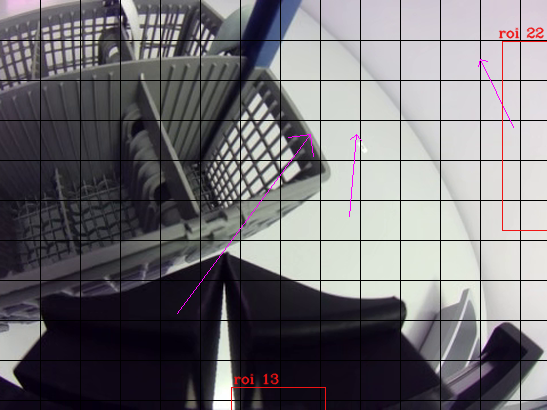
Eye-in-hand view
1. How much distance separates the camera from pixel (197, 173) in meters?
0.215
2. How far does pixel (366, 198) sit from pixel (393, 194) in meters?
0.074
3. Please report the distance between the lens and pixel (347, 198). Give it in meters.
0.298
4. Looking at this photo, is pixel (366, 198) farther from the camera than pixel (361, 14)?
No.
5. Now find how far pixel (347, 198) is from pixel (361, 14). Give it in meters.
0.506
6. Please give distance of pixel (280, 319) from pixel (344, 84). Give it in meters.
0.481
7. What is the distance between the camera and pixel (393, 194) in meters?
0.359
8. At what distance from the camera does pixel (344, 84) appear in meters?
0.436
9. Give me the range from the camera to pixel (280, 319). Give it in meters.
0.042
